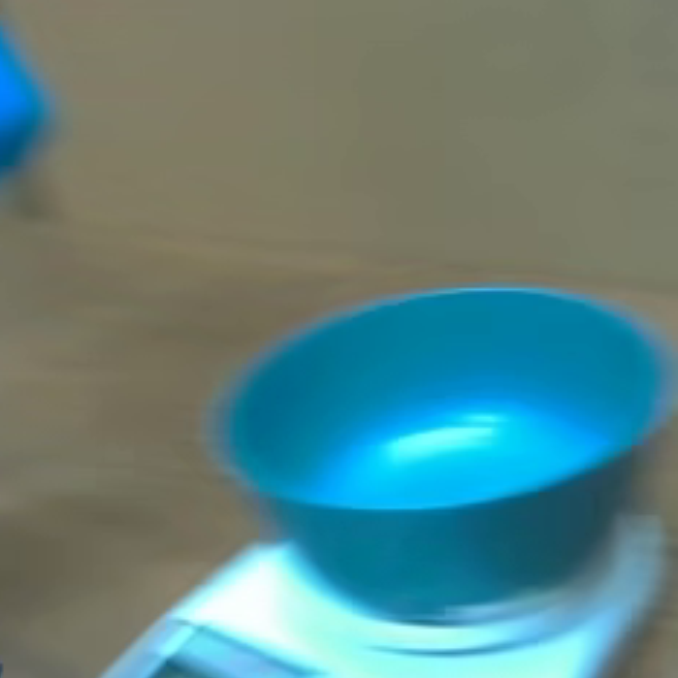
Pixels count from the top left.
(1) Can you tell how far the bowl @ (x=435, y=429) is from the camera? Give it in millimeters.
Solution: Approximately 428 mm
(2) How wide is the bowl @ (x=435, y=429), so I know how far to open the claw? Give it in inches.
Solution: Approximately 5.8 in
